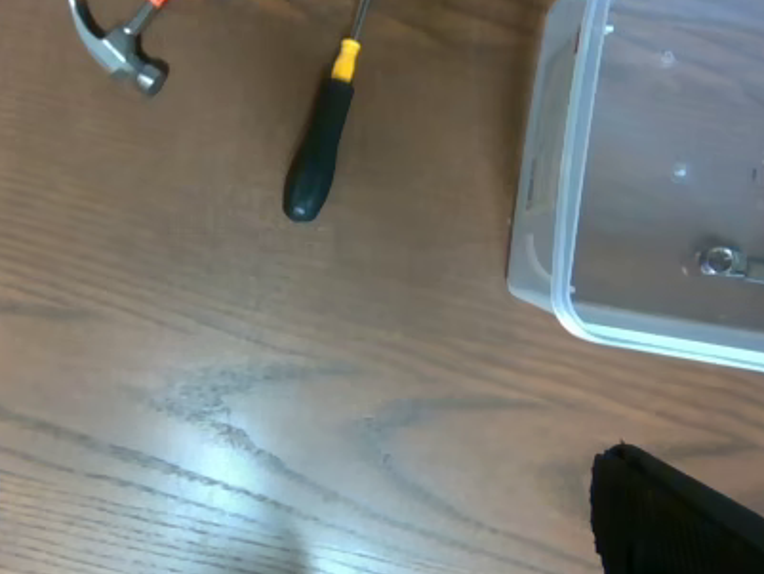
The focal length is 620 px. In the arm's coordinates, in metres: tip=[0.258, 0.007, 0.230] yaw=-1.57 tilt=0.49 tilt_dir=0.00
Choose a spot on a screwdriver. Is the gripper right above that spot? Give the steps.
Screwdriver: pixel (313, 168)
Going straight down, the gripper lands at: (292, 331)
Gap right in the image: about 0.010 m
Gap up in the image: about 0.086 m
Image right, in the arm's axes = (cos(yaw), sin(yaw)) = (cos(-1.57), sin(-1.57)) = (0.001, -1.000)
Image up, in the arm's axes = (-sin(yaw), cos(yaw)) = (1.000, 0.001)
Move = gap right * image right + gap up * image up = 0.010 * (0.001, -1.000) + 0.086 * (1.000, 0.001) = (0.086, -0.010) m
Target = tip + move = (0.258, 0.007) + (0.086, -0.010) = (0.344, -0.003) m
Distance to move = sqrt(0.086^2 + (-0.010)^2) = 0.087 m
Lined up (within 0.02 m)? 0.087 >= 0.02, so no
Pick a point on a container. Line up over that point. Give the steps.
Container: pixel (715, 126)
Going straight down, the gripper lands at: (292, 331)
Gap right in the image: about 0.228 m
Gap up in the image: about 0.112 m
Image right, in the arm's axes = (cos(yaw), sin(yaw)) = (cos(-1.57), sin(-1.57)) = (0.001, -1.000)
Image up, in the arm's axes = (-sin(yaw), cos(yaw)) = (1.000, 0.001)
Move = gap right * image right + gap up * image up = 0.228 * (0.001, -1.000) + 0.112 * (1.000, 0.001) = (0.112, -0.228) m
Target = tip + move = (0.258, 0.007) + (0.112, -0.228) = (0.370, -0.221) m
Distance to move = sqrt(0.112^2 + (-0.228)^2) = 0.254 m
Lined up before the move (within 0.02 m)? 0.254 >= 0.02, so no
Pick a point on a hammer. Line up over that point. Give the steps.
Hammer: pixel (113, 46)
Going straight down, the gripper lands at: (292, 331)
Gap right in the image: about -0.099 m
Gap up in the image: about 0.152 m
Image right, in the arm's axes = (cos(yaw), sin(yaw)) = (cos(-1.57), sin(-1.57)) = (0.001, -1.000)
Image up, in the arm's axes = (-sin(yaw), cos(yaw)) = (1.000, 0.001)
Move = gap right * image right + gap up * image up = -0.099 * (0.001, -1.000) + 0.152 * (1.000, 0.001) = (0.152, 0.099) m
Target = tip + move = (0.258, 0.007) + (0.152, 0.099) = (0.410, 0.106) m
Distance to move = sqrt(0.152^2 + 0.099^2) = 0.181 m
Lined up before the move (within 0.02 m)? 0.181 >= 0.02, so no
